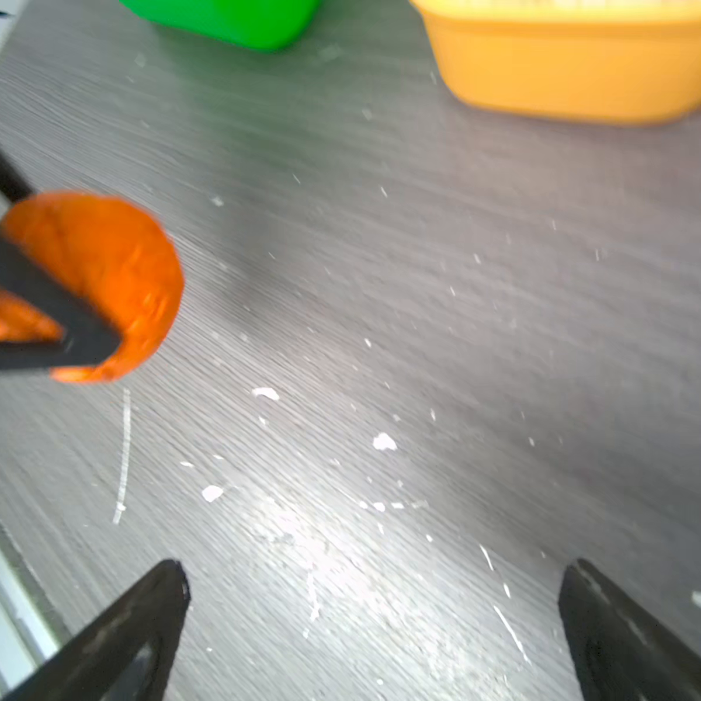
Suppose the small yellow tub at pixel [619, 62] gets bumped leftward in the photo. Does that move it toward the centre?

yes

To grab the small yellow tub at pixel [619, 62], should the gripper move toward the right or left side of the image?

right

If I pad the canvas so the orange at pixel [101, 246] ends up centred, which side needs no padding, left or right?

right

